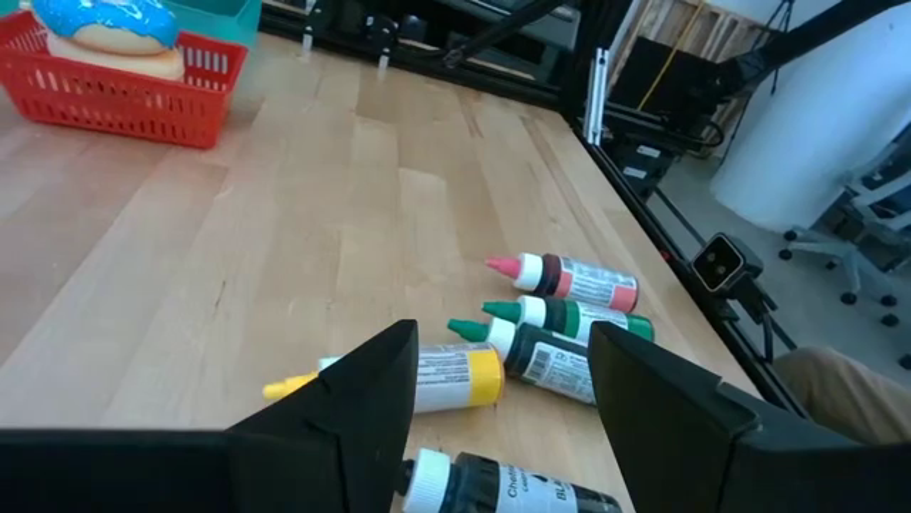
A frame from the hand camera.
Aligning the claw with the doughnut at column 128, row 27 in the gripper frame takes 24 cm to the left and 10 cm up.
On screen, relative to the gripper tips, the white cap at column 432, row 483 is lower.
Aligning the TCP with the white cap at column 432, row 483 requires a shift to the left.
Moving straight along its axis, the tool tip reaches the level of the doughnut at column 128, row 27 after 25 cm.
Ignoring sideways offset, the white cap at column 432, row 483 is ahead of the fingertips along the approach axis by 6 cm.
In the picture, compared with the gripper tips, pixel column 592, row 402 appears lower.
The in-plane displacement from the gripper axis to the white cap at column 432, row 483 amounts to 2 cm to the left and 11 cm down.
